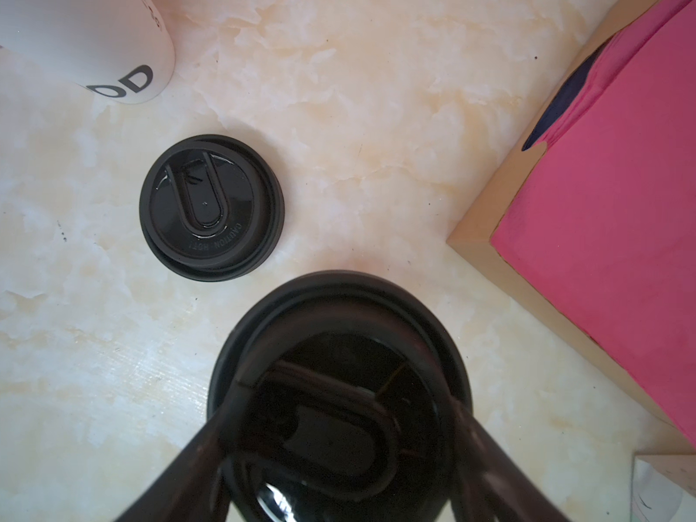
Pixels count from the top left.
In this photo, of pixel [510, 452] and pixel [233, 467], the more distant one is pixel [510, 452].
The distance between the camera and pixel [90, 123] comes out to 19 centimeters.
Pixel [58, 274] and pixel [61, 231] sit about 3 centimeters from each other.
